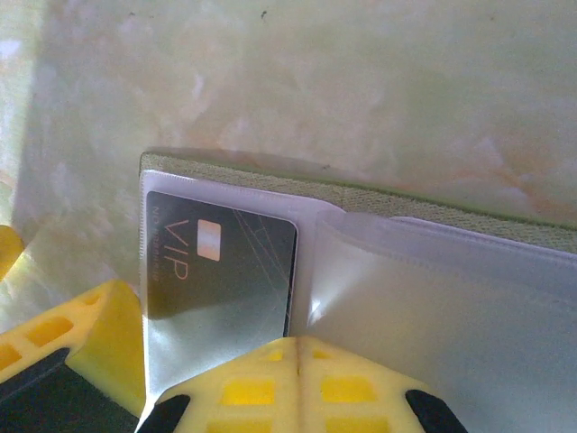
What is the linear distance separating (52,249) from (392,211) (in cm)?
15.6

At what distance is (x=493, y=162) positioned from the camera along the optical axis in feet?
0.244

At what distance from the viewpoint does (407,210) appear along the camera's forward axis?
8.1 cm

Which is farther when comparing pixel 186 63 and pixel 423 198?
pixel 186 63

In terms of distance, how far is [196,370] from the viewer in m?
0.119

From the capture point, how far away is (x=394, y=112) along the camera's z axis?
8.2 cm

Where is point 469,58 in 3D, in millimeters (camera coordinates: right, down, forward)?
(37, -33, 73)

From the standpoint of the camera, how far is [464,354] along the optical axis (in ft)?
0.261

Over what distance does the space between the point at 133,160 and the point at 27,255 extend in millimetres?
97

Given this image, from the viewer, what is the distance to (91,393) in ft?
0.292

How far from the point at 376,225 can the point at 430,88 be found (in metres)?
0.033

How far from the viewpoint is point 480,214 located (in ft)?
0.250

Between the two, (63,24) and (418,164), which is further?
(63,24)

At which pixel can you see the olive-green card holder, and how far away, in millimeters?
(433, 216), 79 millimeters

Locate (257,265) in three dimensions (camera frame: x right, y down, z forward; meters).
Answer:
(-0.010, 0.014, 0.100)

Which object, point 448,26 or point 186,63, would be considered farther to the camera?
point 186,63

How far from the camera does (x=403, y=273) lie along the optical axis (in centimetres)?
8.3

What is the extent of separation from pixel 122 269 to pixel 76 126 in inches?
2.33
